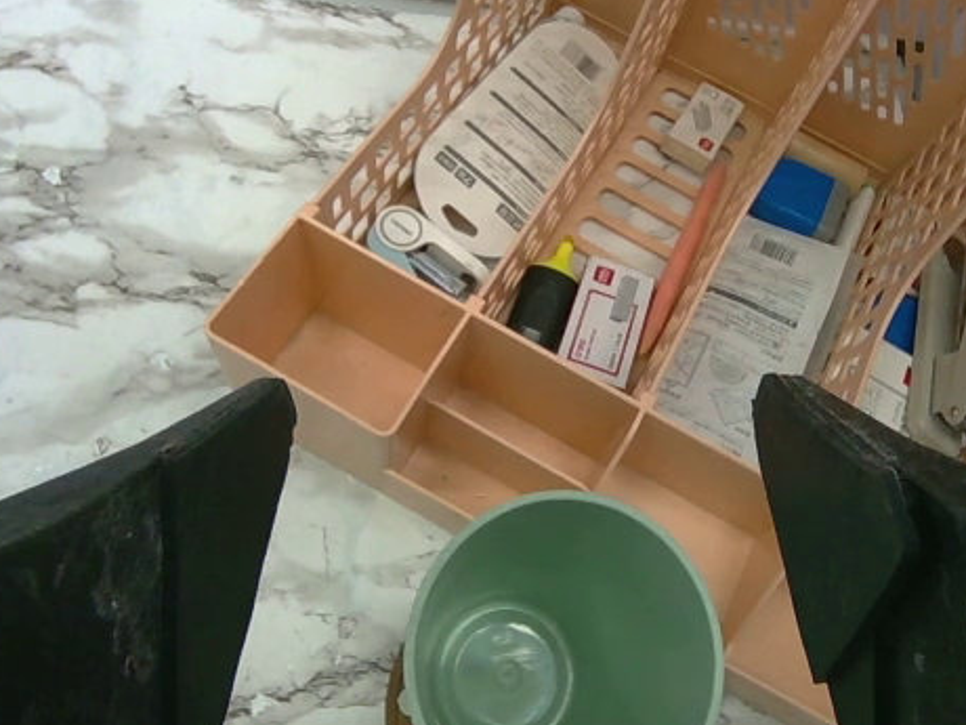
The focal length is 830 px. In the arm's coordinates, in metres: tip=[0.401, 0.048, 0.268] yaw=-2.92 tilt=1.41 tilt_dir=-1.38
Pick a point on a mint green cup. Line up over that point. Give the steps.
Mint green cup: at (563, 665)
Going straight down, the gripper lands at: (474, 528)
Error right in the picture ≈ 0.048 m
Error up in the picture ≈ -0.023 m
Picture right, in the arm's axes = (cos(yaw), sin(yaw)) = (cos(-2.92), sin(-2.92)) = (-0.976, -0.220)
Picture up, in the arm's axes = (-sin(yaw), cos(yaw)) = (0.220, -0.976)
Move = error right · picture right + error up · picture up = 0.048 · (-0.976, -0.220) + (-0.023) · (0.220, -0.976) = (-0.052, 0.012) m
New position = tip + move = (0.401, 0.048) + (-0.052, 0.012) = (0.349, 0.060) m
Distance to move = √((-0.052)² + 0.012²) = 0.053 m
Lined up already (within 0.02 m)? 0.053 ≥ 0.02, so no
